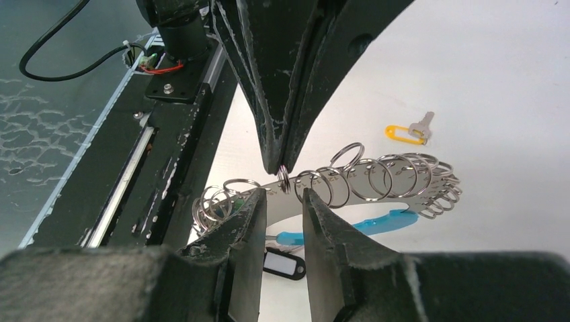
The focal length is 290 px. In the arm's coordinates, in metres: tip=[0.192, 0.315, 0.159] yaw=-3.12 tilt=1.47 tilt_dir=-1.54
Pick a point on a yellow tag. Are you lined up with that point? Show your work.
Yellow tag: pixel (390, 129)
Where the gripper would land, going straight down: (283, 194)
Error right in the image ≈ 0.128 m
Error up in the image ≈ 0.166 m
Image right, in the arm's axes = (cos(yaw), sin(yaw)) = (cos(-3.12), sin(-3.12)) = (-1.000, -0.022)
Image up, in the arm's axes = (-sin(yaw), cos(yaw)) = (0.022, -1.000)
Move = error right · image right + error up · image up = 0.128 · (-1.000, -0.022) + 0.166 · (0.022, -1.000) = (-0.124, -0.169) m
New position = tip + move = (0.192, 0.315) + (-0.124, -0.169) = (0.068, 0.146) m
Distance to move = √((-0.124)² + (-0.169)²) = 0.210 m
Lined up (within 0.02 m)? 0.210 ≥ 0.02, so no
